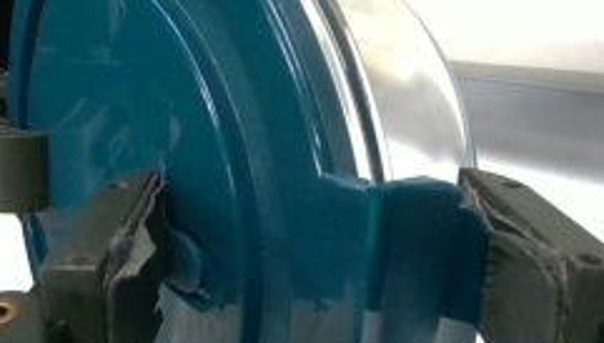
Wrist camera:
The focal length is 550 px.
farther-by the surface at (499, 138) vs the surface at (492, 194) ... 17.7 cm.
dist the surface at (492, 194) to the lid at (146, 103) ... 6.2 cm.
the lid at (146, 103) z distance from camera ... 9.9 cm.
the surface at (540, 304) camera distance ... 7.0 cm.
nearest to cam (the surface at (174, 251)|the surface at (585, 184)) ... The surface at (174, 251).
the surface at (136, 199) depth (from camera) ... 8.1 cm.
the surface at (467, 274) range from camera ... 8.1 cm.
